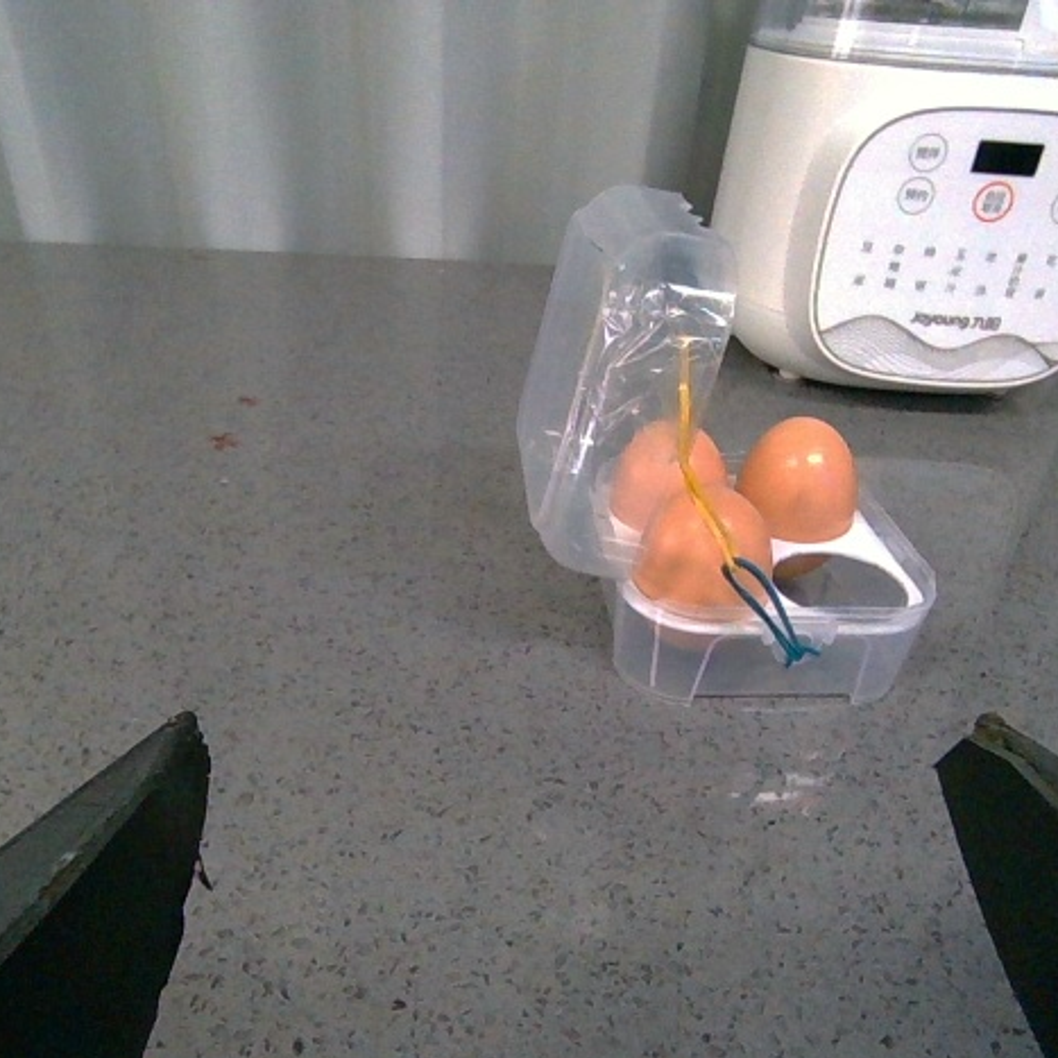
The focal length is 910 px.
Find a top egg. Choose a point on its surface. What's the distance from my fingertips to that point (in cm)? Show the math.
Where the fingertips would meet: at (574, 748), depth ≈ 10.2 cm
Top egg: at (800, 476), depth ≈ 29.6 cm
Ahead = object depth − fingertip depth = 29.6 − 10.2 = 19.4 cm
Right of the fingertips ≈ 9.1 cm
Down from the fingertips ≈ -4.8 cm
Distance = √(ahead² + right² + down²) = √(19.4² + 9.1² + (-4.8)²) = 22.0 cm
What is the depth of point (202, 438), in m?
0.428
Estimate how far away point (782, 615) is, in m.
0.253
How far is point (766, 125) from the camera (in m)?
0.472
